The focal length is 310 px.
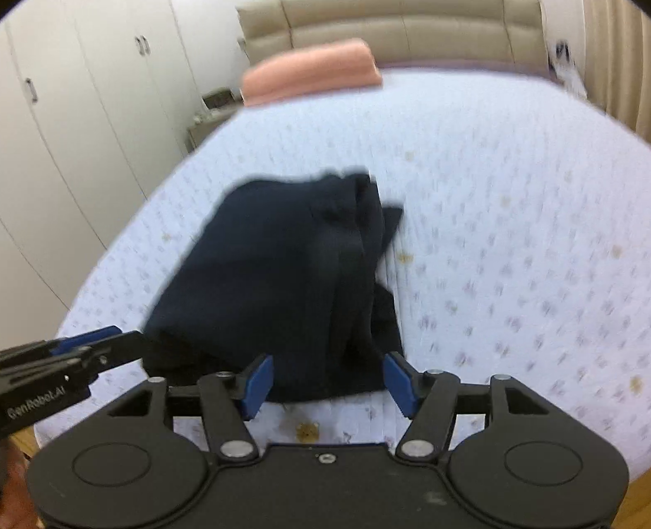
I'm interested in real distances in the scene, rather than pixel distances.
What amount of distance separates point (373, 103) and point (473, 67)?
3.464 ft

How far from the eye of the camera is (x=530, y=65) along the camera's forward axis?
131.4 cm

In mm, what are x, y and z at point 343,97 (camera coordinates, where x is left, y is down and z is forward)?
(-68, -660, 1085)

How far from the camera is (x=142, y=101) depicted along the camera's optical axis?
1.372 m

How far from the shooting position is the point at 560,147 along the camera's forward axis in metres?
0.557

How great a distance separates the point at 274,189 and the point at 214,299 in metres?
0.186

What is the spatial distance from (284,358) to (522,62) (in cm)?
214.5

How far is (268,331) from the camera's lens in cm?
23.7

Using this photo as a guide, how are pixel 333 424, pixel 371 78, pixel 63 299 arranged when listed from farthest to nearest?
1. pixel 371 78
2. pixel 63 299
3. pixel 333 424

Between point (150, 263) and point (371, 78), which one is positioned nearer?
point (150, 263)

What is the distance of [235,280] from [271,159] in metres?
0.485

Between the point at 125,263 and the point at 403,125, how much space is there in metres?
0.717

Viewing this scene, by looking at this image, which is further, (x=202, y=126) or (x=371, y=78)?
(x=202, y=126)

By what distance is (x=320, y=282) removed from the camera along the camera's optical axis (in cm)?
25.0

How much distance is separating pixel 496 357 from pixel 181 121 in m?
2.173

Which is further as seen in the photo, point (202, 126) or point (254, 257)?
point (202, 126)

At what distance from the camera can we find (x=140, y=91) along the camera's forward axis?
133.7 centimetres

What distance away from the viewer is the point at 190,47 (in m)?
1.691

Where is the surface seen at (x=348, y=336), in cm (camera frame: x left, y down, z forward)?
(-1.9, 5.9, 25.0)

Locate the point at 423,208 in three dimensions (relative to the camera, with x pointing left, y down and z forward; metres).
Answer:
(-0.146, -0.084, 0.439)

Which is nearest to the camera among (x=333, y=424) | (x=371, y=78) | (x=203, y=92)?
(x=333, y=424)

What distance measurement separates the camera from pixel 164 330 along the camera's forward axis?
24.1 centimetres

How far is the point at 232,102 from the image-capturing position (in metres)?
1.898
